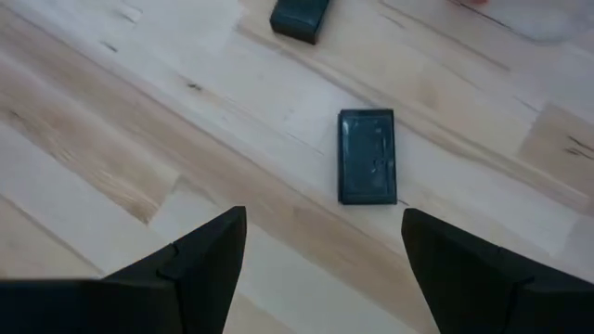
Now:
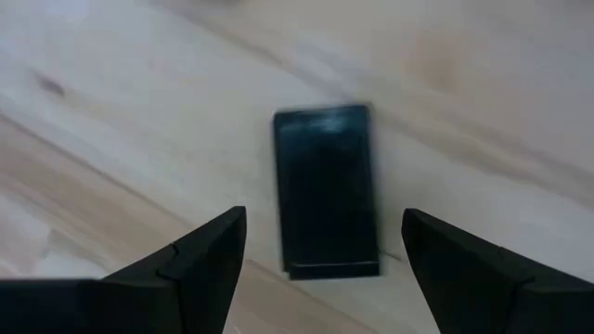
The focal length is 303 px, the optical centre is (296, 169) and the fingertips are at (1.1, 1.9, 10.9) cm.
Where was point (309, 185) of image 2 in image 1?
[358, 152]
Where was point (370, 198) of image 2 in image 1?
[393, 160]
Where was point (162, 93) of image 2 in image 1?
[264, 95]
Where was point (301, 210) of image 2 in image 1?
[352, 164]
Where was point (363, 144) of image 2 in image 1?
[390, 131]
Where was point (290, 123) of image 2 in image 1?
[349, 116]
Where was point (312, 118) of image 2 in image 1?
[361, 114]
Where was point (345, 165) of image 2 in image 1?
[379, 142]
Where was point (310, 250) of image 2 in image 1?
[356, 187]
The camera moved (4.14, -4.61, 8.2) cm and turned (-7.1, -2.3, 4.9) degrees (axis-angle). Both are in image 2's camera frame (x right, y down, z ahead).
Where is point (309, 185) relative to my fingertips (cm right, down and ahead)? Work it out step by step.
In image 1: (358, 152)
Lens distortion: small
With the camera's turn undone = (358, 152) rotated by (7.1, 2.3, -4.9) degrees = (369, 108)
Parallax in y = 108 - 185 = -77 px
Pixels from centre = 108 - 169 = -61 px
Depth = (focal length * move down - pixels from centre * move ahead) / parallax = (303 * (-4.61) - (-61) * 8.2) / (-77) = (-1396.83 - (-500.2)) / (-77) = -896.63 / (-77) = 11.6 cm
Right of the camera = (x - centre x) * depth / focal length = (309 - 296) * 11.6 / 303 = 0.5 cm
Down from the camera = (y - centre y) * depth / focal length = (185 - 169) * 11.6 / 303 = 0.6 cm
Offset = (right, down, depth) - fingertips = (0.5, 0.6, 11.6) - (1.1, 1.9, 10.9) = (-0.6, -1.3, 0.7) cm
Would the fingertips close on that exact spot? maybe
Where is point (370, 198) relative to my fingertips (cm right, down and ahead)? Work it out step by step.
In image 1: (393, 160)
Lens distortion: small
With the camera's turn undone = (393, 160) rotated by (7.1, 2.3, -4.9) degrees = (405, 113)
Parallax in y = 113 - 198 = -85 px
Pixels from centre = 113 - 169 = -56 px
Depth = (focal length * move down - pixels from centre * move ahead) / parallax = (303 * (-4.61) - (-56) * 8.2) / (-85) = (-1396.83 - (-459.2)) / (-85) = -937.63 / (-85) = 11.0 cm
Right of the camera = (x - centre x) * depth / focal length = (370 - 296) * 11.0 / 303 = 2.7 cm
Down from the camera = (y - centre y) * depth / focal length = (198 - 169) * 11.0 / 303 = 1.1 cm
Offset = (right, down, depth) - fingertips = (2.7, 1.1, 11.0) - (1.1, 1.9, 10.9) = (1.6, -0.8, 0.1) cm
Would the fingertips close on that exact spot? yes
